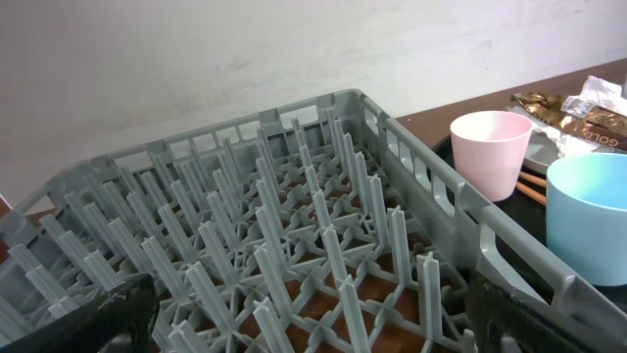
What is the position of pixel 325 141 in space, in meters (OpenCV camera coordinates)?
(0.019, -0.059, 0.527)

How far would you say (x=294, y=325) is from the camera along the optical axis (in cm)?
26.6

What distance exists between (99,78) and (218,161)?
10.61 inches

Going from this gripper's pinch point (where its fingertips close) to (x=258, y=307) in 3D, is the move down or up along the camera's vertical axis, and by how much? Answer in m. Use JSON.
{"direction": "down", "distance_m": 0.045}

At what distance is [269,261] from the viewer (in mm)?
243

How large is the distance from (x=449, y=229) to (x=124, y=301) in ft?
0.813

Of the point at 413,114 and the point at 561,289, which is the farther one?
the point at 413,114

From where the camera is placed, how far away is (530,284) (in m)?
0.242

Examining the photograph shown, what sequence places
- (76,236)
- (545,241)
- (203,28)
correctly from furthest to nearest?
(203,28) > (76,236) > (545,241)

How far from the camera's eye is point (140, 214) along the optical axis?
0.399m

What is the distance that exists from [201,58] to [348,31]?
0.257 metres

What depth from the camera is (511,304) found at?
7.4cm

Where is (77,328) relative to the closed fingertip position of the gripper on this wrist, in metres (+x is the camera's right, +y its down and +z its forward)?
(-0.048, -0.003, -0.031)

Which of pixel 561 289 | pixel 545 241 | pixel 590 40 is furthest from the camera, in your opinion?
pixel 590 40

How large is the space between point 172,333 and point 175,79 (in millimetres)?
473

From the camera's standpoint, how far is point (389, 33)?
1.835 ft

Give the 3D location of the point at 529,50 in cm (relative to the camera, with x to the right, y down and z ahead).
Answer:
(41.3, -24.4, 60.4)

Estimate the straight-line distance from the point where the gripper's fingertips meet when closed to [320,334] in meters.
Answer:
0.178

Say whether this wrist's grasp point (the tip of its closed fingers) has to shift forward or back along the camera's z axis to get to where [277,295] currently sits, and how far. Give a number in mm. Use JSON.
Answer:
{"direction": "forward", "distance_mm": 162}

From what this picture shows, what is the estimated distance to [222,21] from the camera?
0.520 meters

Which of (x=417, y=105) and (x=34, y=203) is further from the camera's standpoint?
(x=417, y=105)

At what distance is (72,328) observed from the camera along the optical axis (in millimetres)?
64

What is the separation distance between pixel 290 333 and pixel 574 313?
19.2 centimetres

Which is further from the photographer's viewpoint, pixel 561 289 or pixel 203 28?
pixel 203 28

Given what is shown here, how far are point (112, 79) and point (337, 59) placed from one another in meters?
0.391

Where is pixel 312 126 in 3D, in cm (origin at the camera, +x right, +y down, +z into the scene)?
(-0.4, -8.3, 52.5)

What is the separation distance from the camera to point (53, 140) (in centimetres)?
57.3
